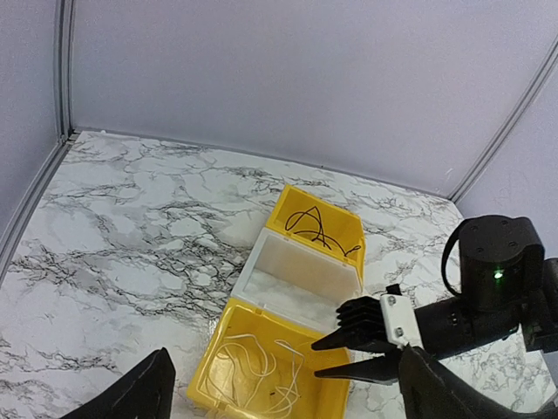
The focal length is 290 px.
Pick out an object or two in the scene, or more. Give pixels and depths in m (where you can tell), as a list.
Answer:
- white bin [301,278]: 0.429 m
- black cable [320,232]

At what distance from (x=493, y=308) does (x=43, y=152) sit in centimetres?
75.0

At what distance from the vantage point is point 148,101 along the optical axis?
553 mm

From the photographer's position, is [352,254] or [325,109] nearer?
[352,254]

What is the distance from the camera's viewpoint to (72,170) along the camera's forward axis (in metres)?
0.441

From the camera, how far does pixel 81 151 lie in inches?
18.91

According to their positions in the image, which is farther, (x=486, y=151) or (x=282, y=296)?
(x=486, y=151)

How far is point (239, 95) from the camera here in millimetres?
587

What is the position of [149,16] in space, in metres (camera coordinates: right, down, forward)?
(-0.255, -0.376, 0.429)

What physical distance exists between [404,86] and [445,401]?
2.339 ft

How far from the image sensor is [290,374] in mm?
334

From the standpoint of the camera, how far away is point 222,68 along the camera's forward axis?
1.765 feet

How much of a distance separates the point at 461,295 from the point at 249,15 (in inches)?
22.13

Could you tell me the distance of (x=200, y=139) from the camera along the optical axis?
64.3cm

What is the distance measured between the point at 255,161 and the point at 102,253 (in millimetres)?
388

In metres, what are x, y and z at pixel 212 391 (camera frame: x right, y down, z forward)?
(-0.082, 0.200, 0.287)

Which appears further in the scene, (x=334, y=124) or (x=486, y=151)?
(x=486, y=151)

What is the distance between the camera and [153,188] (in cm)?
48.5
